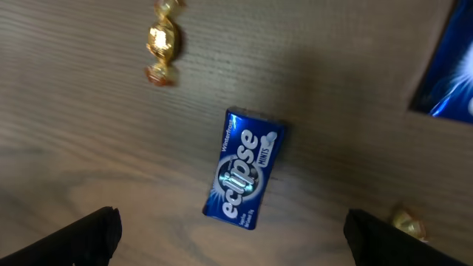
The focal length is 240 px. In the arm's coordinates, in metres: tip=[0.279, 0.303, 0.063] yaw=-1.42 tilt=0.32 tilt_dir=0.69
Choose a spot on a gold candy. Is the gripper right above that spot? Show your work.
Gold candy: pixel (162, 43)
Spot straight below the gripper: (250, 167)
Gap right in the image ≈ -0.061 m
Gap up in the image ≈ 0.074 m
Image right, in the arm's axes = (cos(yaw), sin(yaw)) = (cos(-1.42), sin(-1.42)) = (0.150, -0.989)
Image up, in the arm's axes = (-sin(yaw), cos(yaw)) = (0.989, 0.150)
Move = gap right × image right + gap up × image up = -0.061 × (0.150, -0.989) + 0.074 × (0.989, 0.150) = (0.064, 0.071) m
Target = tip + move = (0.279, 0.303) + (0.064, 0.071) = (0.343, 0.374) m
Distance to move = √(0.064² + 0.071²) = 0.096 m
Lined up (within 0.02 m)? 0.096 ≥ 0.02, so no
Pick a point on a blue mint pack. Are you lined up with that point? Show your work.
Blue mint pack: pixel (244, 179)
Spot straight below the gripper: (250, 167)
Gap right in the image ≈ -0.004 m
Gap up in the image ≈ -0.008 m
Image right, in the arm's axes = (cos(yaw), sin(yaw)) = (cos(-1.42), sin(-1.42)) = (0.150, -0.989)
Image up, in the arm's axes = (-sin(yaw), cos(yaw)) = (0.989, 0.150)
Move = gap right × image right + gap up × image up = -0.004 × (0.150, -0.989) + (-0.008) × (0.989, 0.150) = (-0.009, 0.003) m
Target = tip + move = (0.279, 0.303) + (-0.009, 0.003) = (0.270, 0.306) m
Distance to move = √((-0.009)² + 0.003²) = 0.009 m
Lined up (within 0.02 m)? 0.009 < 0.02, so yes
